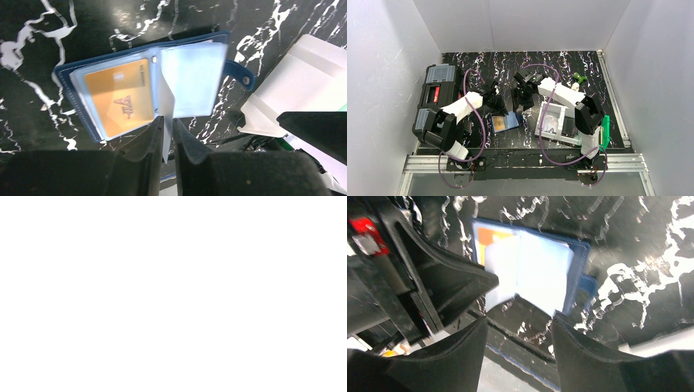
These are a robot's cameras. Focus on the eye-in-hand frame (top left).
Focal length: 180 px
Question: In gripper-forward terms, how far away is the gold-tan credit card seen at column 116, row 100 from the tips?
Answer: Around 2.4 cm to go.

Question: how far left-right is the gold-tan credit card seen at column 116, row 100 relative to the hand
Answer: Probably 4.8 cm left.

